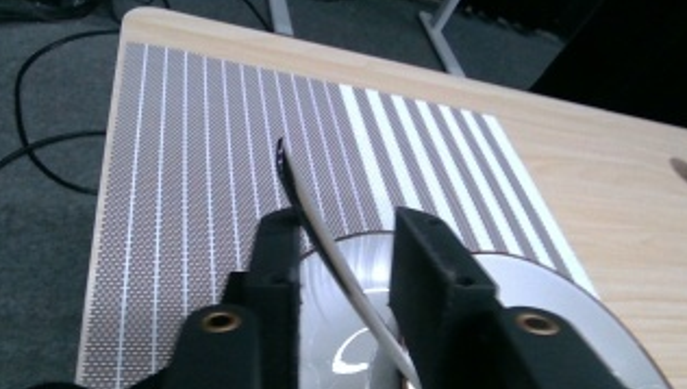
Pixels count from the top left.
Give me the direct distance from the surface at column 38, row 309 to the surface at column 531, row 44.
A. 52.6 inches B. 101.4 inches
B.
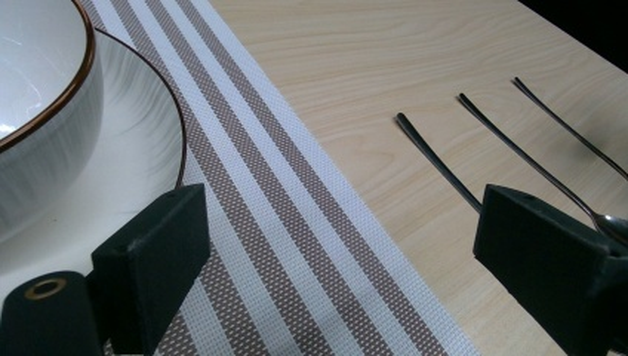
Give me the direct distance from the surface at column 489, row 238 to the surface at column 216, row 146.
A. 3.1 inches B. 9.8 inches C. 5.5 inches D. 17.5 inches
C.
